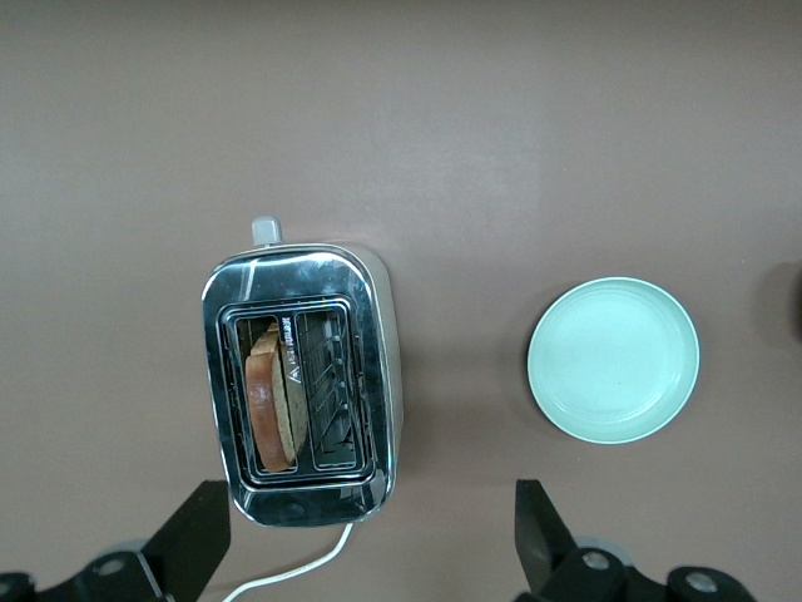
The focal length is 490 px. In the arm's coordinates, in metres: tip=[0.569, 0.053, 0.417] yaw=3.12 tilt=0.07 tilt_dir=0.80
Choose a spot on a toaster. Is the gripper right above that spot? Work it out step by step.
Toaster: pixel (298, 316)
Going straight down, the gripper lands at: (414, 308)
Error right in the picture ≈ -0.091 m
Error up in the picture ≈ 0.020 m
Picture right, in the arm's axes = (cos(yaw), sin(yaw)) = (cos(3.12), sin(3.12)) = (-1.000, 0.022)
Picture up, in the arm's axes = (-sin(yaw), cos(yaw)) = (-0.022, -1.000)
Move = error right × picture right + error up × picture up = -0.091 × (-1.000, 0.022) + 0.020 × (-0.022, -1.000) = (0.091, -0.022) m
Goal = tip + move = (0.569, 0.053) + (0.091, -0.022) = (0.660, 0.031) m
Distance to move = √(0.091² + (-0.022)²) = 0.094 m
Lined up (within 0.02 m)? 0.094 ≥ 0.02, so no
